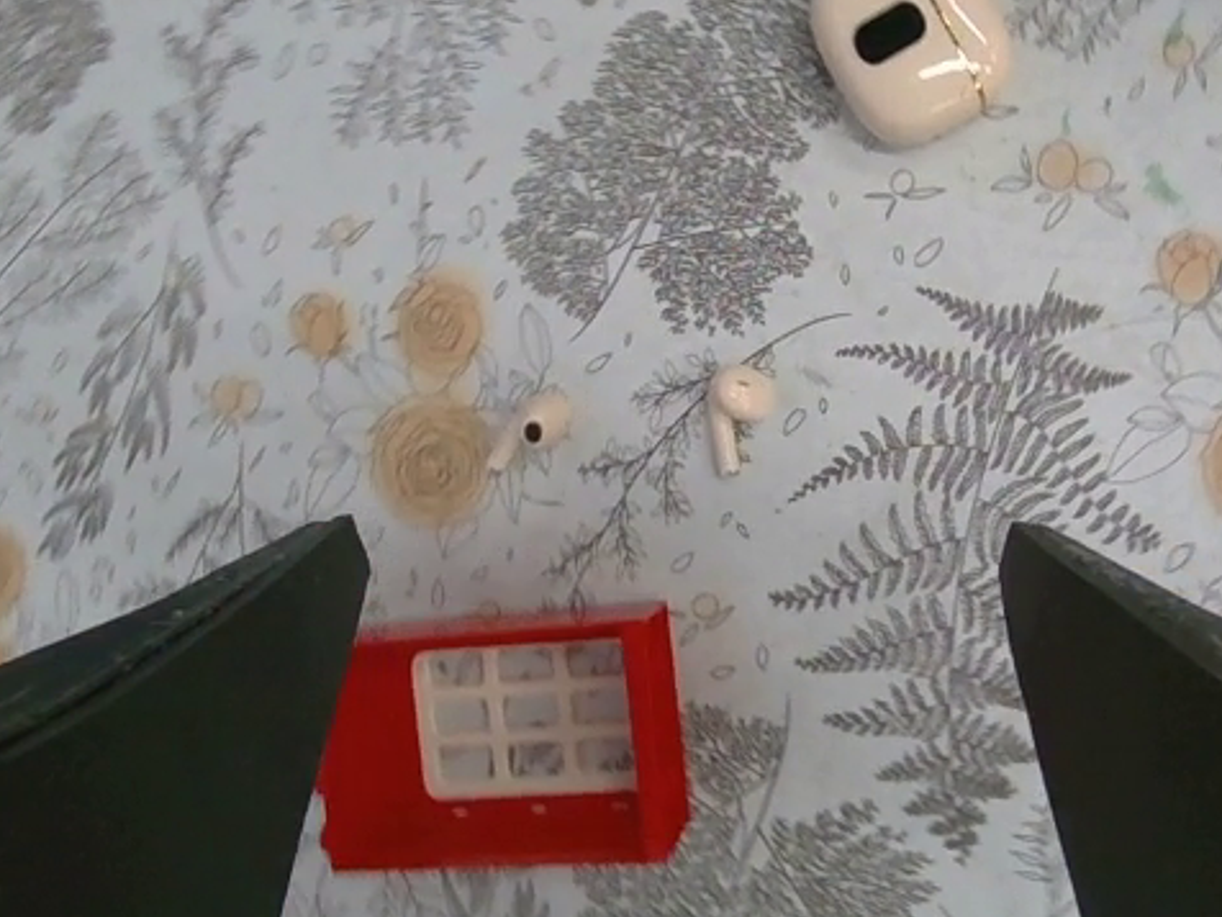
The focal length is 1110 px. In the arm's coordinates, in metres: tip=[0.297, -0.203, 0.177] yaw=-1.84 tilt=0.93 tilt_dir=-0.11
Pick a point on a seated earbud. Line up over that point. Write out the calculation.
Seated earbud: pixel (537, 427)
Spot straight below the gripper: (799, 501)
Offset right in the image ≈ -0.072 m
Offset up in the image ≈ 0.021 m
Image right, in the arm's axes = (cos(yaw), sin(yaw)) = (cos(-1.84), sin(-1.84)) = (-0.266, -0.964)
Image up, in the arm's axes = (-sin(yaw), cos(yaw)) = (0.964, -0.266)
Move = offset right · image right + offset up · image up = -0.072 · (-0.266, -0.964) + 0.021 · (0.964, -0.266) = (0.039, 0.064) m
Target = tip + move = (0.297, -0.203) + (0.039, 0.064) = (0.336, -0.139) m
Distance to move = √(0.039² + 0.064²) = 0.075 m
Lined up to begin with (within 0.02 m)? 0.075 ≥ 0.02, so no
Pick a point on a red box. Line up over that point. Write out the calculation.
Red box: pixel (471, 689)
Spot straight below the gripper: (799, 501)
Offset right in the image ≈ -0.097 m
Offset up in the image ≈ -0.057 m
Image right, in the arm's axes = (cos(yaw), sin(yaw)) = (cos(-1.84), sin(-1.84)) = (-0.266, -0.964)
Image up, in the arm's axes = (-sin(yaw), cos(yaw)) = (0.964, -0.266)
Move = offset right · image right + offset up · image up = -0.097 · (-0.266, -0.964) + (-0.057) · (0.964, -0.266) = (-0.029, 0.109) m
Target = tip + move = (0.297, -0.203) + (-0.029, 0.109) = (0.268, -0.094) m
Distance to move = √((-0.029)² + 0.109²) = 0.113 m
Lined up to begin with (within 0.02 m)? 0.113 ≥ 0.02, so no
